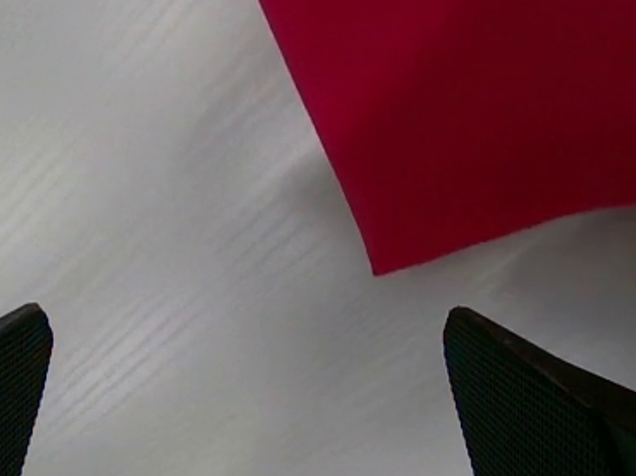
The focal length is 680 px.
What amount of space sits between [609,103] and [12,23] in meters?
0.177

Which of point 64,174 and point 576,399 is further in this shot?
point 64,174

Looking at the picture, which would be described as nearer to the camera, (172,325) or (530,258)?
(530,258)

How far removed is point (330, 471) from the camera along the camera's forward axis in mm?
209

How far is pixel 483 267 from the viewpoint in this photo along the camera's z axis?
0.567 feet

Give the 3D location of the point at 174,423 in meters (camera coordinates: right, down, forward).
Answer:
(-0.050, 0.065, 0.231)

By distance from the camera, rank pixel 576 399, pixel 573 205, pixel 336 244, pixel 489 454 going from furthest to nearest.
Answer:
pixel 336 244
pixel 573 205
pixel 489 454
pixel 576 399

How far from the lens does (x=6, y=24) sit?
0.212 m

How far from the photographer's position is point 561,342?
0.171 m

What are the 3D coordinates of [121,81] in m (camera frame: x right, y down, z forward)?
(-0.060, -0.048, 0.200)

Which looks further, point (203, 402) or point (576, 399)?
point (203, 402)

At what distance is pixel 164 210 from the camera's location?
0.679 feet

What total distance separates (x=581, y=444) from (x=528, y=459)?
0.019 m

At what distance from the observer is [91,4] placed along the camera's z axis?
0.197 meters

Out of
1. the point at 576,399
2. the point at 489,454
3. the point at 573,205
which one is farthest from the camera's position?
the point at 573,205

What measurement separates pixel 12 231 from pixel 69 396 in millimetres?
66

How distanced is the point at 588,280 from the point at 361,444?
0.081 meters

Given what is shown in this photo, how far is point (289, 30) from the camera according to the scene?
0.558ft

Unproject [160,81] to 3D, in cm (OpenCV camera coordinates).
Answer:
(-4.6, -4.6, 19.5)

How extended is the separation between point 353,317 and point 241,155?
2.18 inches

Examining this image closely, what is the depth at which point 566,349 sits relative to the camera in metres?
0.171

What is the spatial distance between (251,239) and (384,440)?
0.070 m

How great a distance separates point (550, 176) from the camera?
0.156 m
